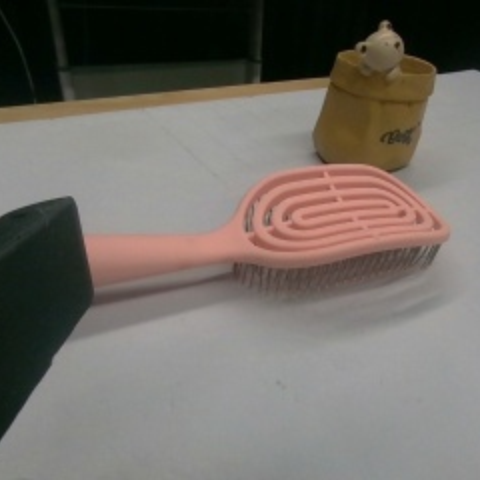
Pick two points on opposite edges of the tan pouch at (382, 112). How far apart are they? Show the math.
Real span: about 7.5 cm
Endpoints: (327, 97), (421, 124)
Span in the image = sqrt((421 - 327)^2 + (124 - 97)^2) = 98 px
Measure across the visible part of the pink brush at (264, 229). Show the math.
Real span: about 5.8 cm
Endpoints: (255, 186), (279, 291)
Span in the image = sqrt((279 - 255)^2 + (291 - 186)^2) = 108 px
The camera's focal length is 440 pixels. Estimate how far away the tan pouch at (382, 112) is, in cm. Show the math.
Distance from the camera = focal length * real span / span in the image = 440 * 7.5 / 98 = 33.7 cm
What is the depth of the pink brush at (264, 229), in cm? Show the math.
Distance from the camera = focal length * real span / span in the image = 440 * 5.8 / 108 = 23.6 cm
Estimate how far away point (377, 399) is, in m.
0.174
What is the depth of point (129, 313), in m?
0.198
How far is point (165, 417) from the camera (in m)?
0.158
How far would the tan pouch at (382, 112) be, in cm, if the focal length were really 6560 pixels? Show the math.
Distance from the camera = focal length * real span / span in the image = 6560 * 7.5 / 98 = 502.0 cm
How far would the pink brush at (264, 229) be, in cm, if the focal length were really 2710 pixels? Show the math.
Distance from the camera = focal length * real span / span in the image = 2710 * 5.8 / 108 = 145.5 cm
